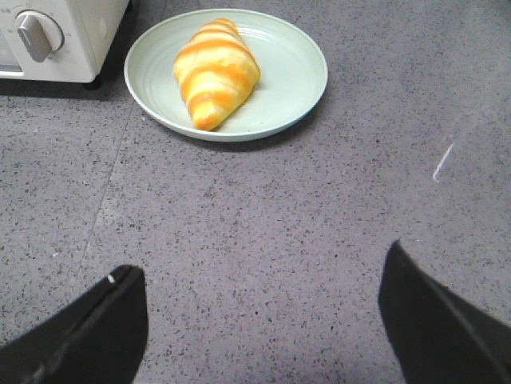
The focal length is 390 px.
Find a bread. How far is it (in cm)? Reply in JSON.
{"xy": [217, 74], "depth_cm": 35.6}
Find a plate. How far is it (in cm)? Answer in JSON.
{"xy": [291, 62], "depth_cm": 42.2}
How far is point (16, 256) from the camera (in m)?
0.287
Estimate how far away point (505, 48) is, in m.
0.473
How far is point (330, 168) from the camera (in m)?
0.349
